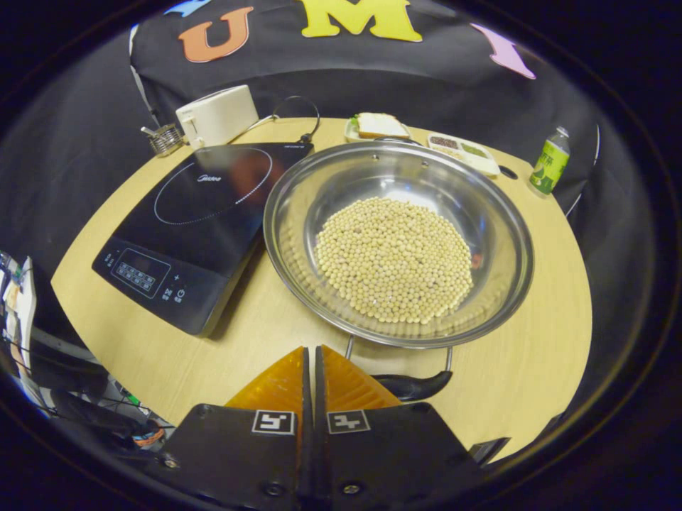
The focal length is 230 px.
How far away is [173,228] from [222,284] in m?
0.120

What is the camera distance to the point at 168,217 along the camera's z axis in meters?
0.231

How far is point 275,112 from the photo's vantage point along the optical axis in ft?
1.730

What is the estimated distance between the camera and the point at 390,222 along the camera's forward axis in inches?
11.07

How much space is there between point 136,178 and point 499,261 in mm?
808

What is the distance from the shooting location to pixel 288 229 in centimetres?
23.0

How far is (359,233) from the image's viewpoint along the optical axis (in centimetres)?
27.0

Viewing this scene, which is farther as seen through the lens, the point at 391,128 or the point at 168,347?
the point at 391,128

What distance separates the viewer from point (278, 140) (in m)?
0.483

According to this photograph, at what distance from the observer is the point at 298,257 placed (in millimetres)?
223

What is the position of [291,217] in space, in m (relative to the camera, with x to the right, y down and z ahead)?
(-0.053, -0.047, 0.240)

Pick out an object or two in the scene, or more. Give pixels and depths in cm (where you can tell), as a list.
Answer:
- table (534, 370)
- cooktop (192, 226): 22.3 cm

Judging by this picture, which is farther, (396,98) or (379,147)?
(396,98)

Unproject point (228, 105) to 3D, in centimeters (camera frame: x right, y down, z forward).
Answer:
(-25.7, -42.9, 39.7)

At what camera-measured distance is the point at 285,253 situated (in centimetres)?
20.5

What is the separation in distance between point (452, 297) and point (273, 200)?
0.219 metres

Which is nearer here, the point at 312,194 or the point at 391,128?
the point at 312,194

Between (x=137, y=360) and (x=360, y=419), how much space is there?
0.277 metres
